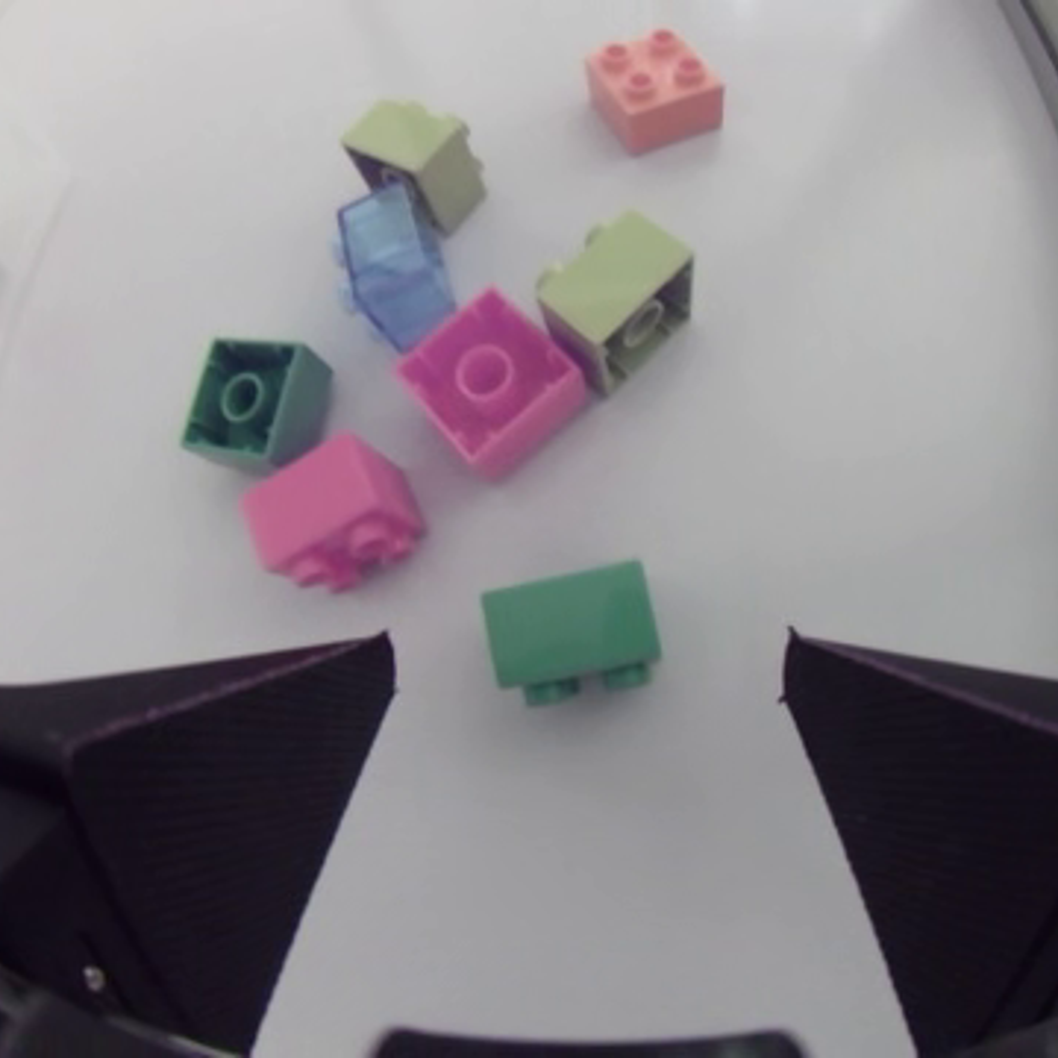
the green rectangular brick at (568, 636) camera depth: 4.8 inches
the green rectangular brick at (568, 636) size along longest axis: 1.2 inches
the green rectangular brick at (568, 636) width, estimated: 0.8 inches
